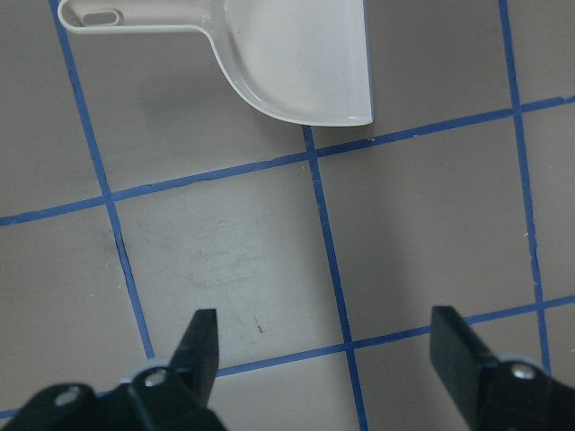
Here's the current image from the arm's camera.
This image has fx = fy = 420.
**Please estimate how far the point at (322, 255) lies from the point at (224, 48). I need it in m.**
My estimate is 0.257 meters.

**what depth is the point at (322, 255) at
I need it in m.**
0.496 meters, roughly.

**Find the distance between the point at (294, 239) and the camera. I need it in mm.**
Somewhere near 492 millimeters.

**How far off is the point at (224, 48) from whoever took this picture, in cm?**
45.5 centimeters.

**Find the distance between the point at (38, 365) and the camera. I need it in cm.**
Depth: 50.8 centimeters.

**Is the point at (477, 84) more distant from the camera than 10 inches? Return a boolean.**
True

